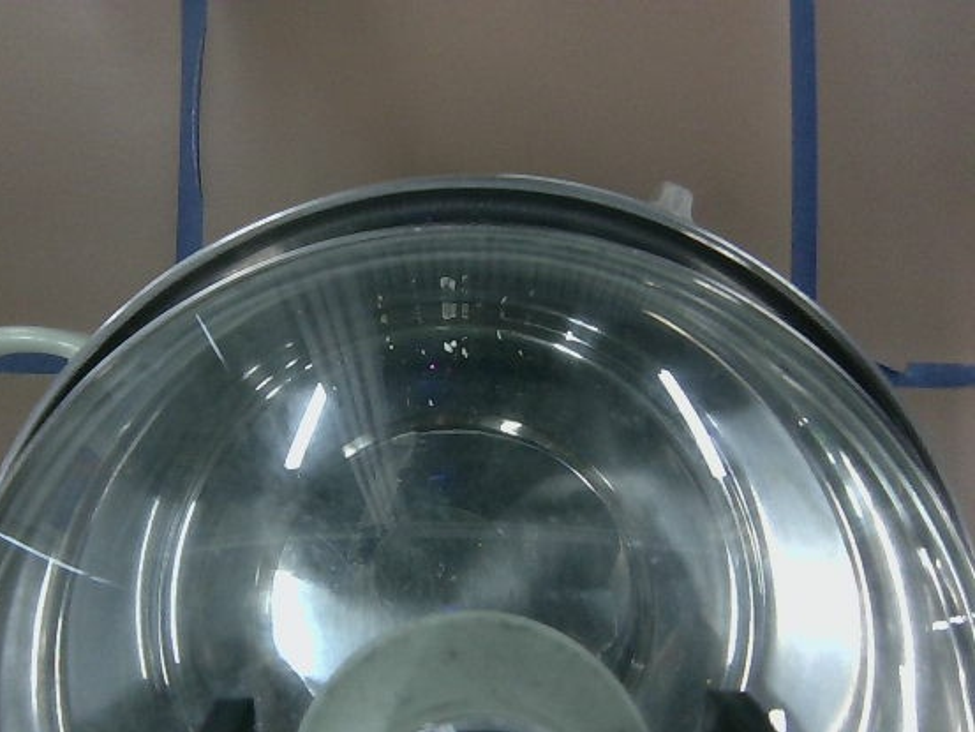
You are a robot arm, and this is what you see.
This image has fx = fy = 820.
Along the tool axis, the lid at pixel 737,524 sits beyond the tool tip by 9.2 cm.
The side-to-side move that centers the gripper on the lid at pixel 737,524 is 8.6 cm right.
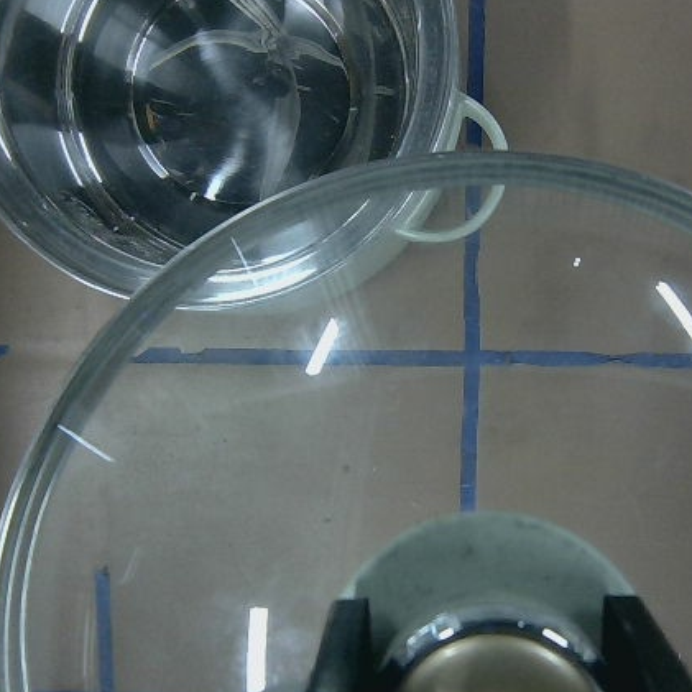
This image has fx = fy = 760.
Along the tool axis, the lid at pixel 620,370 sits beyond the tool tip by 33.8 cm.
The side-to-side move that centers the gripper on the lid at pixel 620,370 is 11.1 cm right.
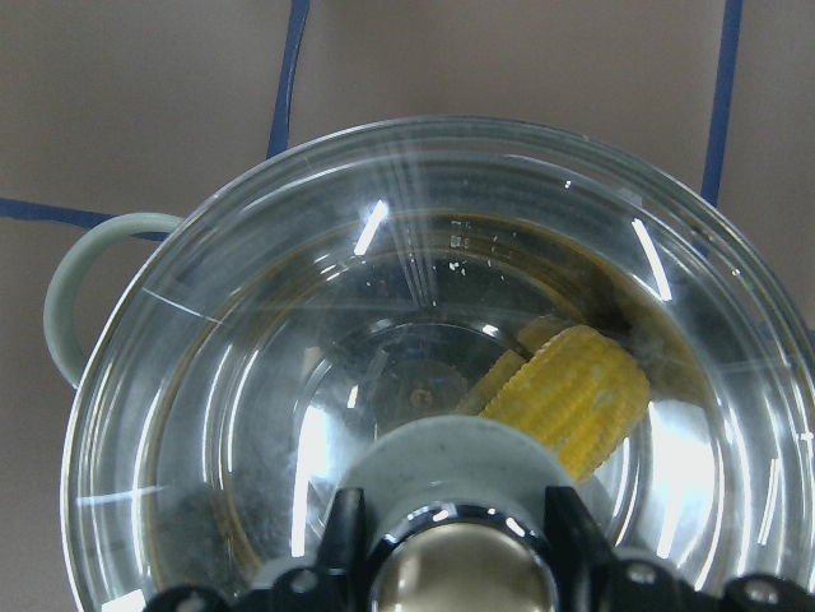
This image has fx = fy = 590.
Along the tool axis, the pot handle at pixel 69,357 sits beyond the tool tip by 4.4 cm.
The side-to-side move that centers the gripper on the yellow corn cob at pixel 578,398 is 5.5 cm right.
